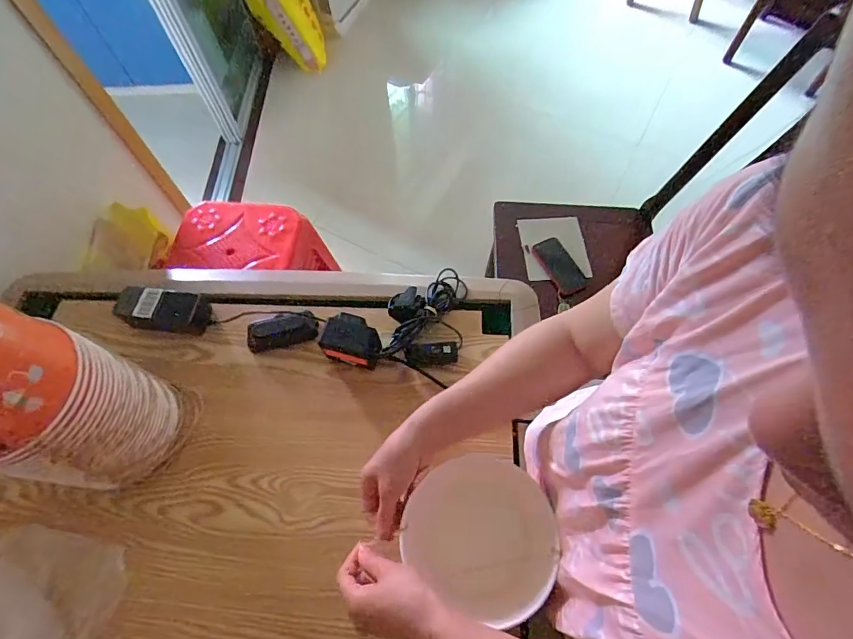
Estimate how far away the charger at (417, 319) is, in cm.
71.5
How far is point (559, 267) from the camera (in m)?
1.15
